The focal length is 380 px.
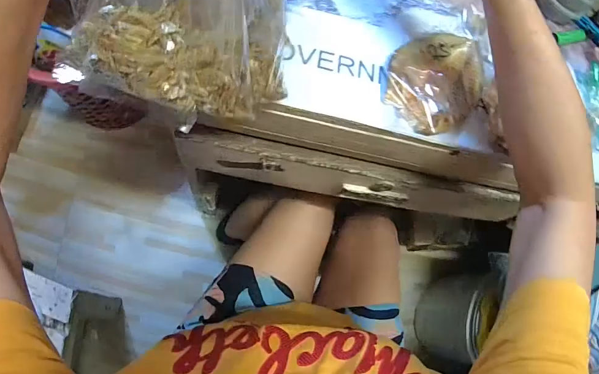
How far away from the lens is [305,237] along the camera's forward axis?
1.863 feet

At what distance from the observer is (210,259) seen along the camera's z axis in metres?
1.028

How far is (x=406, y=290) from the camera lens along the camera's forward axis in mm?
1115

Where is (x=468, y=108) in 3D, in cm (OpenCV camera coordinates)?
(16.5, -7.1, 33.5)

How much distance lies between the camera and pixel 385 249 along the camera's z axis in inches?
22.93

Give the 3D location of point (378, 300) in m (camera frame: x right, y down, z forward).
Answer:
(0.126, 0.182, 0.570)

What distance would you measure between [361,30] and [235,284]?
391 millimetres

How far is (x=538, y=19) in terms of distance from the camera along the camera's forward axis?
0.210 metres

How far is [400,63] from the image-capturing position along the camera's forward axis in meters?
0.329

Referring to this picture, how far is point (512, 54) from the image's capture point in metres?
0.235

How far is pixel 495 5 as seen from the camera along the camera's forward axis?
0.737 ft

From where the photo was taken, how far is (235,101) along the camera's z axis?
0.227 meters

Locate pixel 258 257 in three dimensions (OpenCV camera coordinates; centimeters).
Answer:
(-5.9, 10.6, 55.2)
